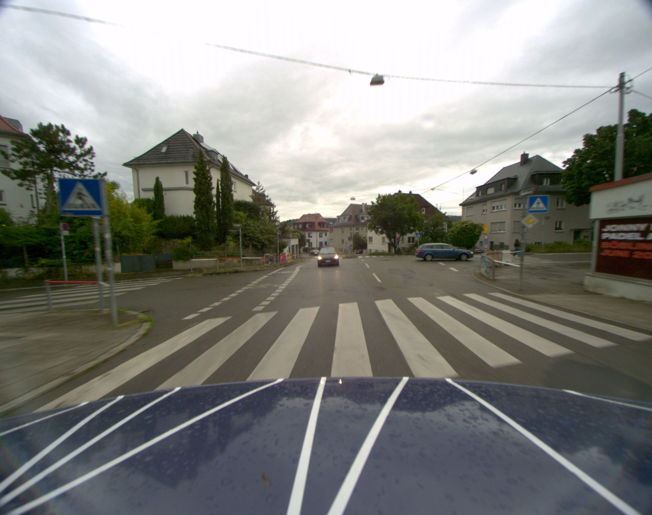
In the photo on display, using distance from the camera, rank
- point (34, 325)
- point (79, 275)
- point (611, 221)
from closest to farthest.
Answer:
point (34, 325), point (611, 221), point (79, 275)

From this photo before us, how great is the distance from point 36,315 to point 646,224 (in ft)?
60.1

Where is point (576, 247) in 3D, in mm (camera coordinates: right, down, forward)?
(27191, -1118, 26549)

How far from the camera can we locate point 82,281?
13.5 m

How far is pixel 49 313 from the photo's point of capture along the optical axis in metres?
7.03

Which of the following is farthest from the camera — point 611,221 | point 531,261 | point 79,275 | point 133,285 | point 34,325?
point 531,261

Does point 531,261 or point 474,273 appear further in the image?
point 531,261

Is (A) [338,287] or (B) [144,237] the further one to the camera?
(B) [144,237]

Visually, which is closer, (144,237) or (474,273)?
(474,273)

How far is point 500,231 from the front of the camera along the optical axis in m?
34.2

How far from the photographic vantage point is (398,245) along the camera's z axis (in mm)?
46823

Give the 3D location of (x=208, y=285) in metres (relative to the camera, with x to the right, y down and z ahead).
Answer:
(-5.84, 1.36, 12.00)

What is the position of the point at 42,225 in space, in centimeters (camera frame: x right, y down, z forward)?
(-1804, -200, 1528)

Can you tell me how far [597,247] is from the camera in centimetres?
808

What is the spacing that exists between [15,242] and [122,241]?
486cm

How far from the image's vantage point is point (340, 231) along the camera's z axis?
68142mm

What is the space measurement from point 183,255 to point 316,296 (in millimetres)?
12432

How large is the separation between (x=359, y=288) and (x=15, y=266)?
18083 millimetres

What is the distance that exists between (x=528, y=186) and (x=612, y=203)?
1202 inches

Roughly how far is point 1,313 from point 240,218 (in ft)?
47.2

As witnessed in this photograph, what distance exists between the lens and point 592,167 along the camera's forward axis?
2566 centimetres

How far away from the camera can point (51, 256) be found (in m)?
13.8

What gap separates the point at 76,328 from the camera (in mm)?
5723
